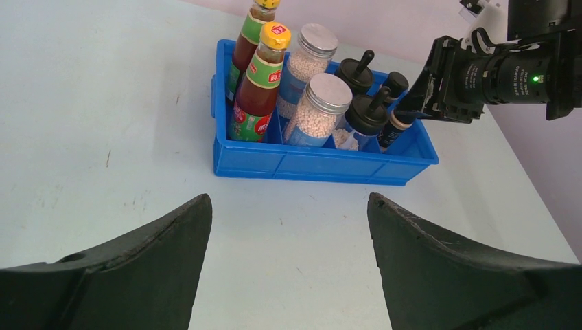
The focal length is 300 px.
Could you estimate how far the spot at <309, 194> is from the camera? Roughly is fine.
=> 453 mm
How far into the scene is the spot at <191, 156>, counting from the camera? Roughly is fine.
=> 418 mm
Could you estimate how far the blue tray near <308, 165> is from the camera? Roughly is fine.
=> 424 mm
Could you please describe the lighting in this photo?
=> Bright and fairly even.
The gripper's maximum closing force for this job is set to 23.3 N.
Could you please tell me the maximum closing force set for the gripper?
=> 23.3 N
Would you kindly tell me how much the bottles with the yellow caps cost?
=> I'm sorry, but the price of the bottles can't be told from the photo.
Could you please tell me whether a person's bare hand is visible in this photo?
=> No, there is no bare hand visible in the photo.
